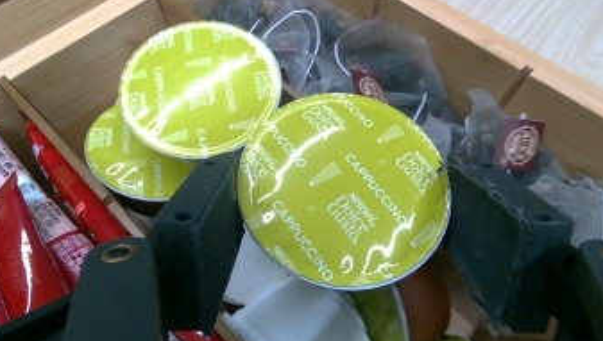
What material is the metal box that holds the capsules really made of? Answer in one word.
Wood
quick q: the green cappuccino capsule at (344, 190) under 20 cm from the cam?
yes
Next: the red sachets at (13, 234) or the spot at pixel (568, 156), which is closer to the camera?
red sachets at (13, 234)
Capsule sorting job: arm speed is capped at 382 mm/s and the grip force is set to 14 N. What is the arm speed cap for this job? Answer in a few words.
382 mm/s
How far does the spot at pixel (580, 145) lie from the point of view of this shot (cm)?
14.5
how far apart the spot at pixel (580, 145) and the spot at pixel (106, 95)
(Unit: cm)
20.0
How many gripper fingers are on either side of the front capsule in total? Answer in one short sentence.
There are two gripper fingers.
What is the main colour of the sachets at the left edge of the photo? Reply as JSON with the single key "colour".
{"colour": "red"}
